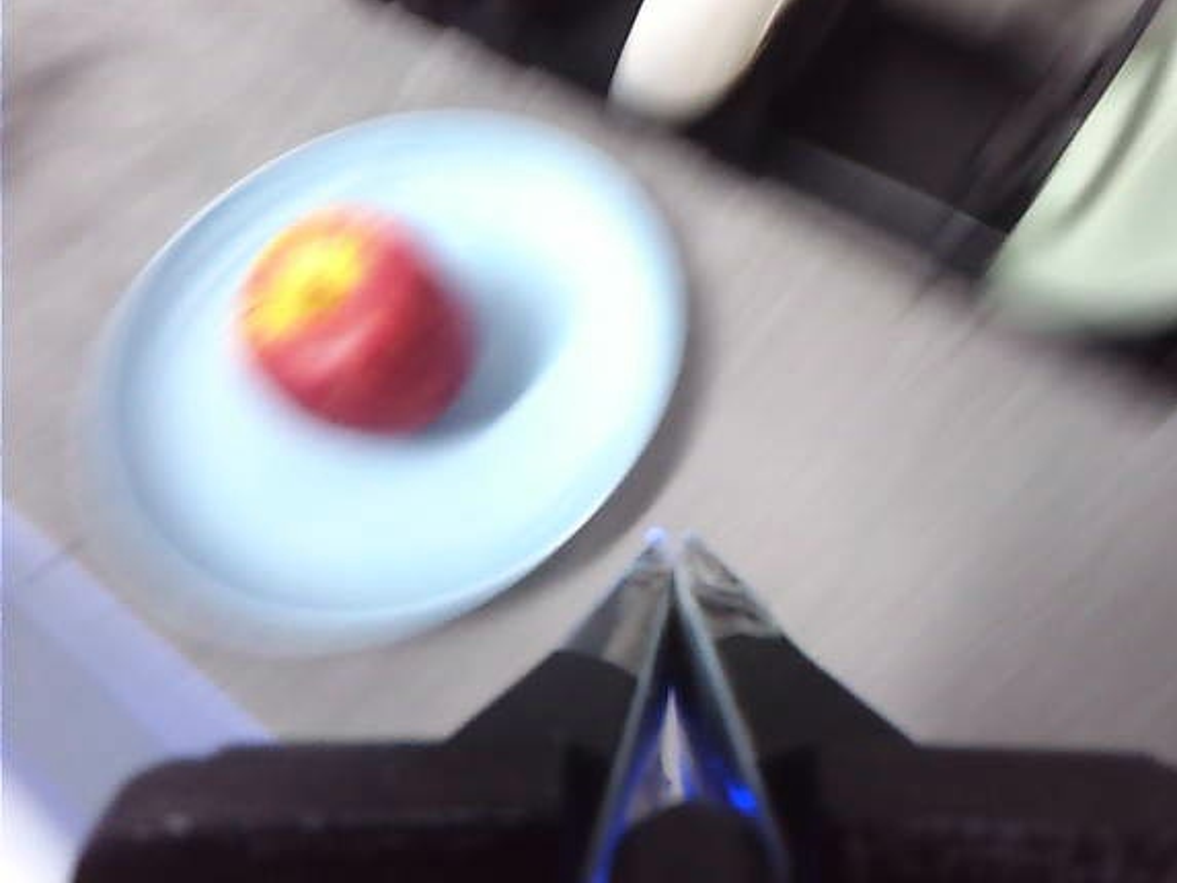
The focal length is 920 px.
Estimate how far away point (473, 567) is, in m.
0.29
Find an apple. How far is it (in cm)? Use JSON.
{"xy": [354, 323], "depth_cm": 27.2}
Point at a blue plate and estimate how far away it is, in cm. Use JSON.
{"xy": [284, 532], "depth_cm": 31.0}
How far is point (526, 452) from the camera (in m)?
0.32
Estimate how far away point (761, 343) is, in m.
0.35
